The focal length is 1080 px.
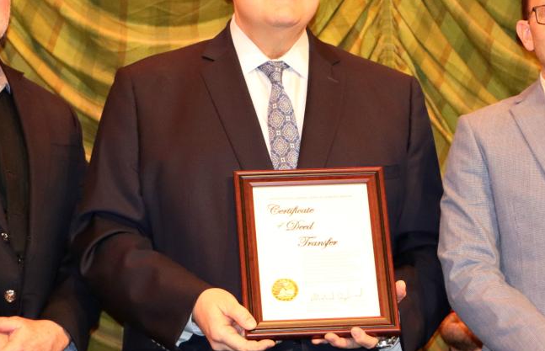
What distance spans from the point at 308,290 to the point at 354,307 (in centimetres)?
12

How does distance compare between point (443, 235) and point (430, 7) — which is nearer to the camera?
point (443, 235)

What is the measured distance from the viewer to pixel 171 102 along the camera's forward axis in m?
3.17

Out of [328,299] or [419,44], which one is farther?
[419,44]

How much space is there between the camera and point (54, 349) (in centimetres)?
314

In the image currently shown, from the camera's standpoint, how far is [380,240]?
287 centimetres

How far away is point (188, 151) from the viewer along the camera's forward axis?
3073 mm

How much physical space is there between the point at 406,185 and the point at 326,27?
1407mm

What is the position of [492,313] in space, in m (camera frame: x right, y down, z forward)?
(0.59, 0.37, 2.92)

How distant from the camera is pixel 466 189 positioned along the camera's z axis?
10.3ft

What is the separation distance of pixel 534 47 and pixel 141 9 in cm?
167

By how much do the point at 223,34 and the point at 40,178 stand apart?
71 cm

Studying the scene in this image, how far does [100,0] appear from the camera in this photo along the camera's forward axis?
426cm

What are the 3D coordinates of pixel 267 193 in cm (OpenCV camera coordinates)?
(-1, 5, 287)

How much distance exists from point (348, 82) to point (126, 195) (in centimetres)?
75

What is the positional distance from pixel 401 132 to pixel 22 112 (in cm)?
118

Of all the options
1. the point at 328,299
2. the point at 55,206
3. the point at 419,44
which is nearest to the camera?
the point at 328,299

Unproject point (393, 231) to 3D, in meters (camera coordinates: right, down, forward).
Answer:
(0.36, 0.17, 3.21)

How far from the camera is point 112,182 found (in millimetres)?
3101

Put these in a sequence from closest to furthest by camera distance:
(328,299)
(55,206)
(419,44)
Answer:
1. (328,299)
2. (55,206)
3. (419,44)

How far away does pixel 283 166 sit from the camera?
3067 millimetres

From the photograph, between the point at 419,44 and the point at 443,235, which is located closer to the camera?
the point at 443,235

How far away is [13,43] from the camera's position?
423cm
